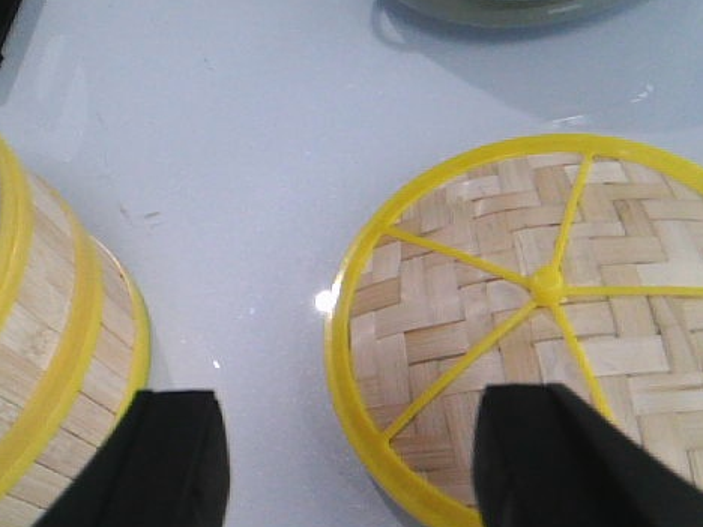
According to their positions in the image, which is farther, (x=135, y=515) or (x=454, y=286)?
(x=454, y=286)

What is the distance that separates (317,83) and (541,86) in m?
0.15

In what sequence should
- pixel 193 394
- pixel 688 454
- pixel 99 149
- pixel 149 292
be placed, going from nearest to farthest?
pixel 193 394 < pixel 688 454 < pixel 149 292 < pixel 99 149

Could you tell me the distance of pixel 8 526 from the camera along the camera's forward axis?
0.34m

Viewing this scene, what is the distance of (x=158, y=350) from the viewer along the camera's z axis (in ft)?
1.37

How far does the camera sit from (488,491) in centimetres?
10.3

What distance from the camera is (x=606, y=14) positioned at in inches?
18.50

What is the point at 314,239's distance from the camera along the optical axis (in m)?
0.43

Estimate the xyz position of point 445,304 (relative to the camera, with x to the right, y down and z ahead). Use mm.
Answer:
(45, 19, 355)

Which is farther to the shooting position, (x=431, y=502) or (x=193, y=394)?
(x=431, y=502)

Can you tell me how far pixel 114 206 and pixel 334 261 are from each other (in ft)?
0.53

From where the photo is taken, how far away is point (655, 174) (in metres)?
0.38

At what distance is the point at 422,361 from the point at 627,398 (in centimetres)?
8.8

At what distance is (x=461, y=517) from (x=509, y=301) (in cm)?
9.6

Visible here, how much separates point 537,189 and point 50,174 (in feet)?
1.09

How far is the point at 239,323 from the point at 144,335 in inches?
2.08

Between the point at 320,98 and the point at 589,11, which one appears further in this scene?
the point at 320,98

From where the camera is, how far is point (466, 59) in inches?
18.81

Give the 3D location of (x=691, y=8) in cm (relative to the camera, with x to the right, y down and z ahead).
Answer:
(20.7, -15.6, 45.6)

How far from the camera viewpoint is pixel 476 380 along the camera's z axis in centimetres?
33.2

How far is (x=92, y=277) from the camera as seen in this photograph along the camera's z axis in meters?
0.37

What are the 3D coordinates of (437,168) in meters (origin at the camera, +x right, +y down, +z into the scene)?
(0.048, -0.053, 0.413)

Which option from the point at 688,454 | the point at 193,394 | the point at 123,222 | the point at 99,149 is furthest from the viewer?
the point at 99,149
